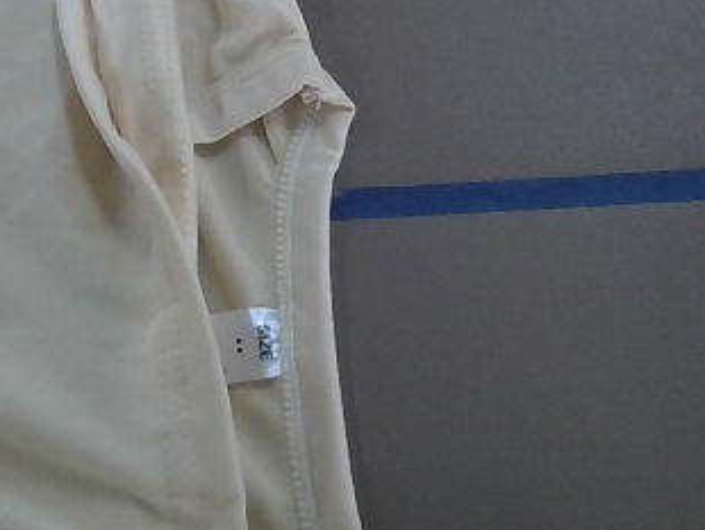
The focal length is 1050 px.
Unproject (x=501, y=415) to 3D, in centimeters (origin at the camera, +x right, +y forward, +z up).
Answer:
(4.1, 28.6, -4.1)

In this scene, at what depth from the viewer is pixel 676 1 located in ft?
1.064

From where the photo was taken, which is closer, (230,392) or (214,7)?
(230,392)

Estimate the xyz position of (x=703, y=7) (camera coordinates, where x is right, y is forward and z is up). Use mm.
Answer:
(108, 323, 79)

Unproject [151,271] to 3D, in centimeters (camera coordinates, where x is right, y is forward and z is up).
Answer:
(-5.7, 30.0, -0.2)

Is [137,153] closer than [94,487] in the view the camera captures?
No

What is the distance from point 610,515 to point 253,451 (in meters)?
0.096

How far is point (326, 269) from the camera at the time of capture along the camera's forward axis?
302 millimetres

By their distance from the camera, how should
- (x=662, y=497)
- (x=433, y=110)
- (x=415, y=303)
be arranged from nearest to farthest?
(x=662, y=497)
(x=415, y=303)
(x=433, y=110)

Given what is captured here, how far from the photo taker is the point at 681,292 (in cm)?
29.2

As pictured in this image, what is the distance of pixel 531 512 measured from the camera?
0.905 ft

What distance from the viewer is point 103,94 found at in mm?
313

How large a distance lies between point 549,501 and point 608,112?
0.383 ft

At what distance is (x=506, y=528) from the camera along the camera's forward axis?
27.5 centimetres

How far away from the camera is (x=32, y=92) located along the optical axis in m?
0.320

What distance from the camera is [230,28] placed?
0.324 metres

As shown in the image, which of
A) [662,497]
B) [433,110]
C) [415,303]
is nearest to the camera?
[662,497]

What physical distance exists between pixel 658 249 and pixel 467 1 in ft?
0.327

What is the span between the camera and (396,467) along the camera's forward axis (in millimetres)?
284

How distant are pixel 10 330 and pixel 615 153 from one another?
181 mm

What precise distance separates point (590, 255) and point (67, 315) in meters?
0.149

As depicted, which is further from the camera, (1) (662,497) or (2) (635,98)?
(2) (635,98)

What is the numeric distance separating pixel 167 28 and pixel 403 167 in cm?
8.4
